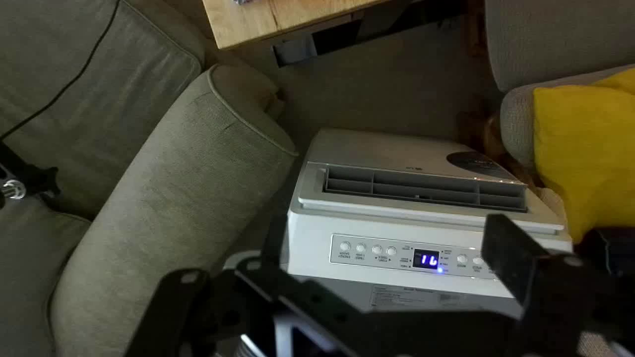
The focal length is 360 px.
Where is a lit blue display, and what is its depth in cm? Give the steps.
Pixel: (426, 259)
Edges: (413, 258), (438, 260)
Size in pixels = √((438 − 413)² + (260 − 258)²) = 25 px
Physical size ≈ 4.1 cm
Distance from the camera = focal length × physical size / size in pixels = 360 × 4.1 / 25 = 59.0 cm
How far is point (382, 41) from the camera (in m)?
1.260
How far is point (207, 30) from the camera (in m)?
0.964
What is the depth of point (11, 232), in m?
0.863
